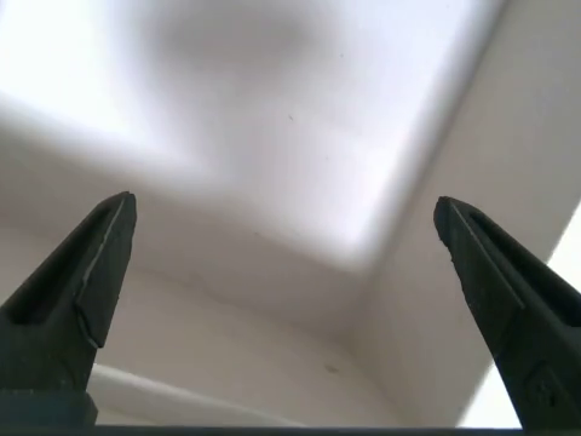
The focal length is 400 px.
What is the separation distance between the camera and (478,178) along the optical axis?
265 mm

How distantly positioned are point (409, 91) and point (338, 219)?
0.383ft

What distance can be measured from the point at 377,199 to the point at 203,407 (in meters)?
0.216

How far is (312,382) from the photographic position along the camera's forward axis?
0.233m

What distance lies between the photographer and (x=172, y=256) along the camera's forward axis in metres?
0.294

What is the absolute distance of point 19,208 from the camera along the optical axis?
0.265 metres

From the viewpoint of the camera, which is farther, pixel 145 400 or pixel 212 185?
pixel 212 185

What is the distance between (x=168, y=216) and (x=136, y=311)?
0.291 feet

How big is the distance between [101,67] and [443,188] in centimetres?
26.0

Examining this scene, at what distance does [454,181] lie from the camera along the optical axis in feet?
0.942

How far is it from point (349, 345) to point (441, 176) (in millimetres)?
152

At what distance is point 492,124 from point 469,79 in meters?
0.059

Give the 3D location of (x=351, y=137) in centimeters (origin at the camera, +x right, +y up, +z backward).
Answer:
(4.8, 6.3, -31.4)

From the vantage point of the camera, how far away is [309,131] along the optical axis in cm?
30.6

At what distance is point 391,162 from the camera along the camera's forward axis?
32.7cm

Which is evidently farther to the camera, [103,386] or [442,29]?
[442,29]

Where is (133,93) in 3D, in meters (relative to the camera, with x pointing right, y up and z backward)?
(-0.112, 0.089, -0.273)

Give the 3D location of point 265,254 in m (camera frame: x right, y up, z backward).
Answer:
(-0.020, -0.029, -0.311)

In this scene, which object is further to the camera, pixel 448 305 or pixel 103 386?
pixel 448 305

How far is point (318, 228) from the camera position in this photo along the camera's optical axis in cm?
31.8

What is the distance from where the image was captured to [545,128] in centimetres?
23.1
